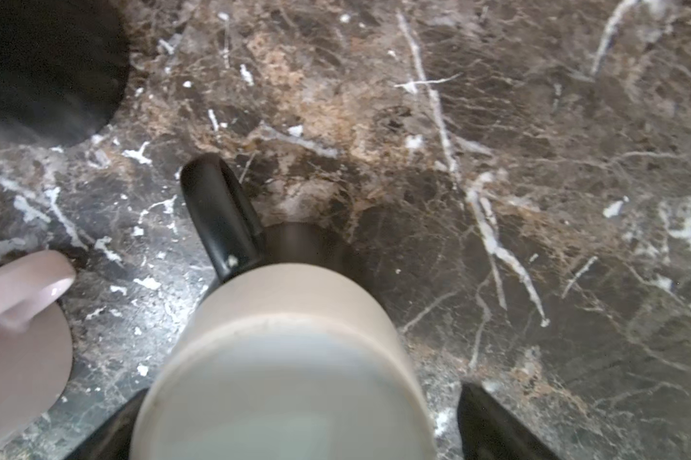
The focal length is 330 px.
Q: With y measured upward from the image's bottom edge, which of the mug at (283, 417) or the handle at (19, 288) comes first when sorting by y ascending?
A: The mug
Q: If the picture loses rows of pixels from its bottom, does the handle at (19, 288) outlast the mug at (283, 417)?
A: Yes
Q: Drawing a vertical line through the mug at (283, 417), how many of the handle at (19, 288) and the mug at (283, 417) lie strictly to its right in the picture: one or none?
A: None
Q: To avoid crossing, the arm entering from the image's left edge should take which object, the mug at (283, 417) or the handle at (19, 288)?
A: The handle
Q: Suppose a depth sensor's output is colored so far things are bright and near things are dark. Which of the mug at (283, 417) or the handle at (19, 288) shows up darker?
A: The mug
